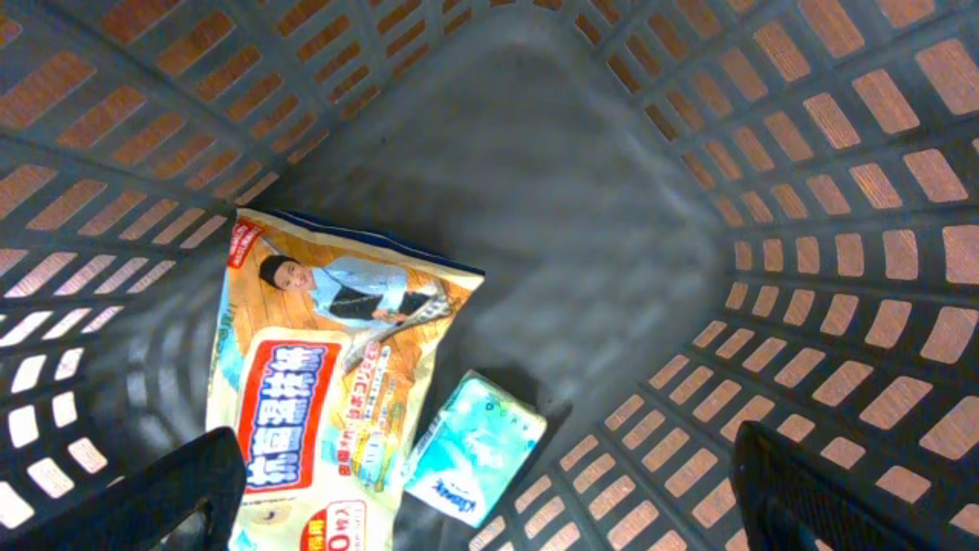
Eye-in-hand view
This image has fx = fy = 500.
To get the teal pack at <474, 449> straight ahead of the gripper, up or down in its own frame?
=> down
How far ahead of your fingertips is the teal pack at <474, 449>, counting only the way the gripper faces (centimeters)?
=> 14.1 cm
